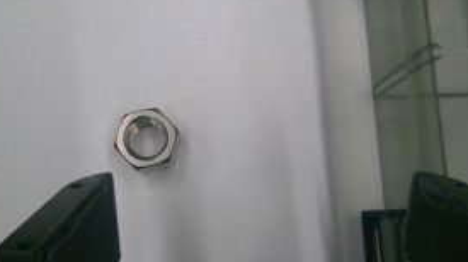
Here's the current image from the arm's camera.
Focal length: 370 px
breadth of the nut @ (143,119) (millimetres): 21
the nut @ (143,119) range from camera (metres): 0.135
